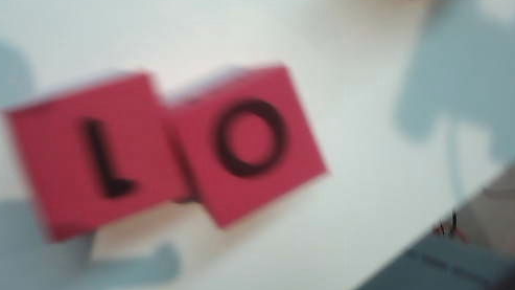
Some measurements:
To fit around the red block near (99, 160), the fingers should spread 2.0 inches.
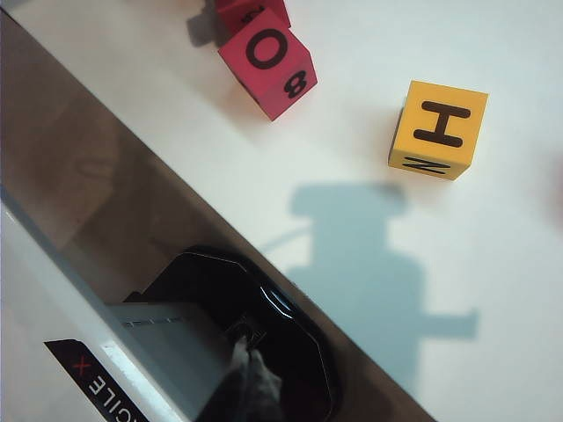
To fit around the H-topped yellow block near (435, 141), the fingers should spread 1.9 inches.
